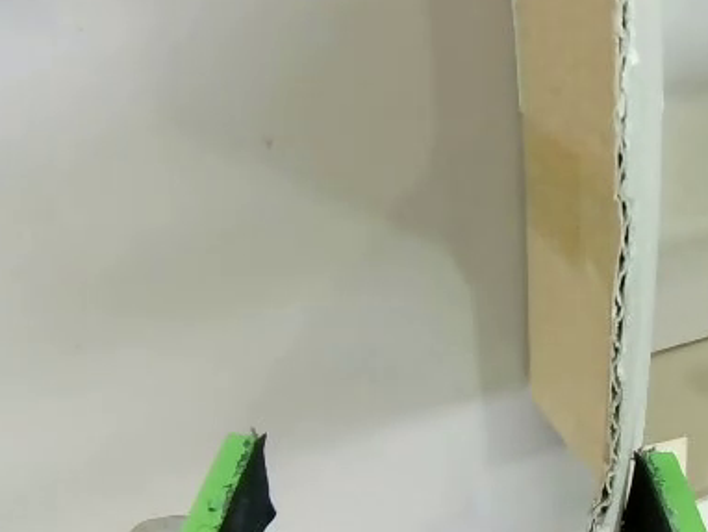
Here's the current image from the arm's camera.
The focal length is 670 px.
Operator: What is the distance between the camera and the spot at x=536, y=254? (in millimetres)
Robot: 289 mm
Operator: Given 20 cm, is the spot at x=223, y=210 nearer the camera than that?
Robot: no
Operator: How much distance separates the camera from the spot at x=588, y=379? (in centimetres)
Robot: 25.3 cm
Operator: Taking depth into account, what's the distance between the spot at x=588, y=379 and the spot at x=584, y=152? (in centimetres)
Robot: 9.1 cm
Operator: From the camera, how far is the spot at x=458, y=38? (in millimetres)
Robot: 259 mm
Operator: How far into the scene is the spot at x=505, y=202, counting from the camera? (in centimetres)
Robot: 29.1 cm
